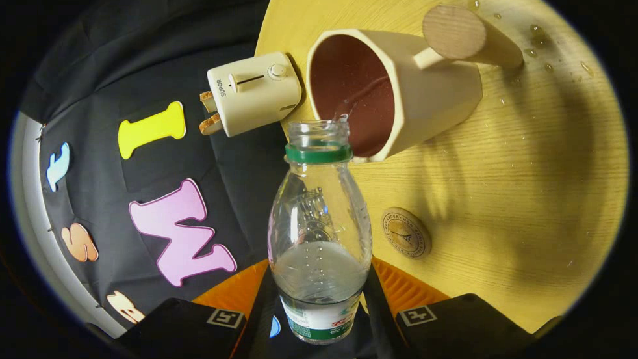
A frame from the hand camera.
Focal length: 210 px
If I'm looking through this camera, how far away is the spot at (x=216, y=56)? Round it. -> About 26 in
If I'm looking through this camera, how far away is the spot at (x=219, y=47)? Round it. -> About 27 in
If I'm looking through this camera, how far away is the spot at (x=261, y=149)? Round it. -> About 26 in
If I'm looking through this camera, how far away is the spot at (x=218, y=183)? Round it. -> About 24 in
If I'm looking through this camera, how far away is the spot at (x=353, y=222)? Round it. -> About 4 in
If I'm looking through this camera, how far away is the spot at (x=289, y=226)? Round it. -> About 4 in
